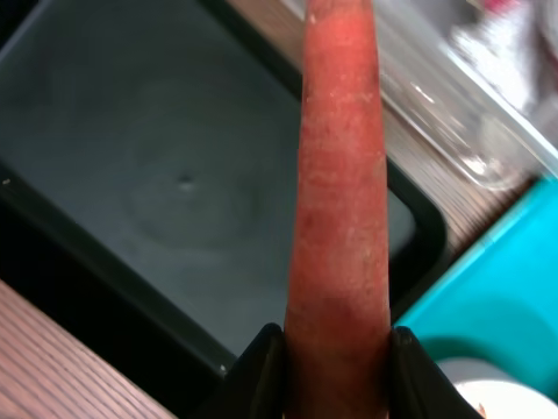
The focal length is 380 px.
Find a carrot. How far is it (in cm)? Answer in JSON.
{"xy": [337, 321], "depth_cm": 8.3}
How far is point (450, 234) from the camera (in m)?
0.24
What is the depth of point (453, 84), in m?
0.22
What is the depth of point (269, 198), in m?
0.23
